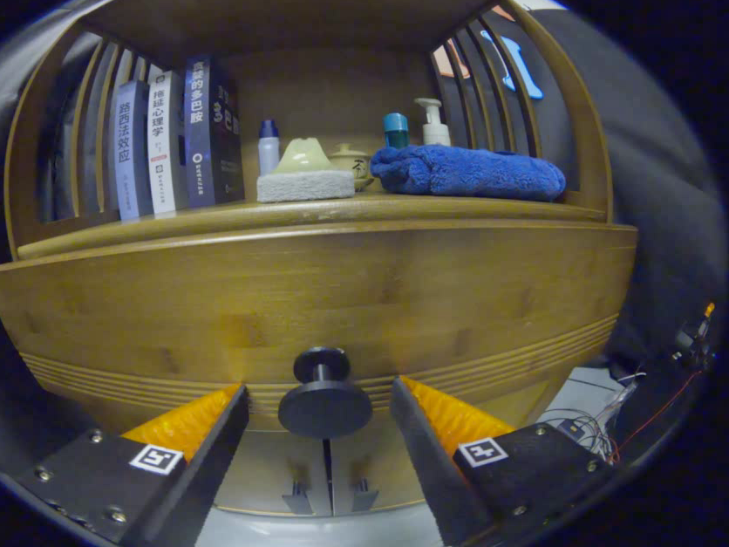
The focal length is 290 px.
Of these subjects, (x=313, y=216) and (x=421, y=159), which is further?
(x=421, y=159)

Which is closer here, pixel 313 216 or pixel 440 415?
pixel 440 415

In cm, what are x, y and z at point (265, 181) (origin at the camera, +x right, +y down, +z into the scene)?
(-6.6, -7.5, 18.0)

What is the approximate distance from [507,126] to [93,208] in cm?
54.3

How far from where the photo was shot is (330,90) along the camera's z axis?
41.5cm

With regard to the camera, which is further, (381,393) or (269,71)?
(269,71)

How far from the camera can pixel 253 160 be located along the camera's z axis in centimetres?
43.0

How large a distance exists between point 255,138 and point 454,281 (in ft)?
1.476

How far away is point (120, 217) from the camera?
0.271 meters

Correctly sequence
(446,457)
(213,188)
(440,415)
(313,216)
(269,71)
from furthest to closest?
(269,71) → (213,188) → (313,216) → (440,415) → (446,457)

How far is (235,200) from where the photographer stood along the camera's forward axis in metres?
0.387

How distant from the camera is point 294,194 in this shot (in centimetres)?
18.1

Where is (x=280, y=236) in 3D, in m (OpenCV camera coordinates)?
(-0.037, -0.019, 0.124)

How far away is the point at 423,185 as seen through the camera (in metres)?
0.222

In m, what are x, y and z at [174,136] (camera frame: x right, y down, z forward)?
(-0.237, -0.212, 0.271)

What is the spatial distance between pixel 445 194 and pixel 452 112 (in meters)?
0.345

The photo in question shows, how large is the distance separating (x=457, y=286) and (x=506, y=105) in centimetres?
33.6

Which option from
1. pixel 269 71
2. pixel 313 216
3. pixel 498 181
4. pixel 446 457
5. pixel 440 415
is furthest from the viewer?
pixel 269 71

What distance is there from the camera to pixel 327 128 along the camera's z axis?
0.439 meters

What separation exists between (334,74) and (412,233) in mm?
487

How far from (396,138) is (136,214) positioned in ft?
1.264

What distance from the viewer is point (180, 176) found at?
29.8cm

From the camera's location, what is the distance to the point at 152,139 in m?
0.254
